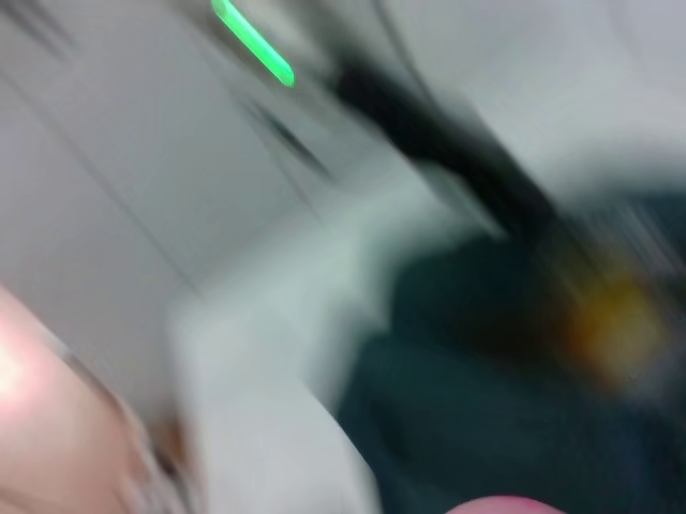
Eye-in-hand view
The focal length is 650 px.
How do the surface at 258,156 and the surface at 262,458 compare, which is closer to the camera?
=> The surface at 262,458.
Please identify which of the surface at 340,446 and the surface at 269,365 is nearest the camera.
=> The surface at 340,446.
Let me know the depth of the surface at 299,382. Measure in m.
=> 0.640 m.
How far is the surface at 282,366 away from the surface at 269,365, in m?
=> 0.020 m.
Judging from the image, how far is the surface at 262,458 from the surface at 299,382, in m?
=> 0.085 m.
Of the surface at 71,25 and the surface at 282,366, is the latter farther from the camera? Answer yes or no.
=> No.
